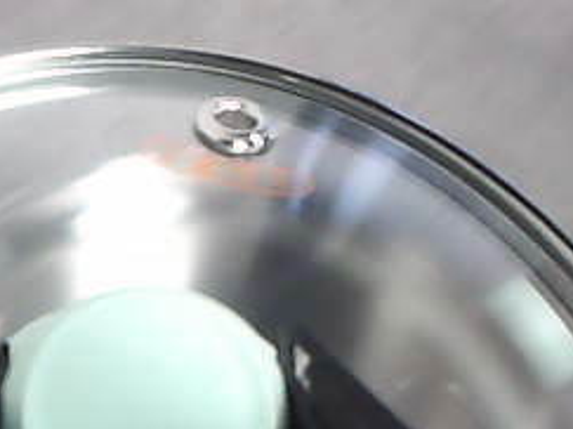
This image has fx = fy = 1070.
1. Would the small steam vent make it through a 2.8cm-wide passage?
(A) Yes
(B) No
A
